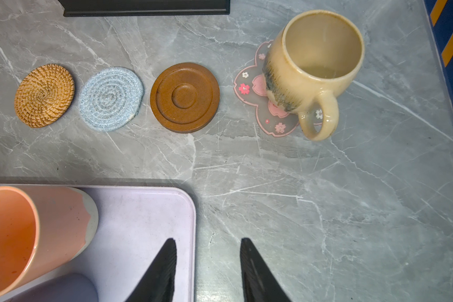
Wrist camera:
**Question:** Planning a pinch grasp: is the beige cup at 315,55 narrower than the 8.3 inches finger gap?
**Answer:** Yes.

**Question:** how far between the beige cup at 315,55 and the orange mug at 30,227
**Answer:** Around 17.1 inches.

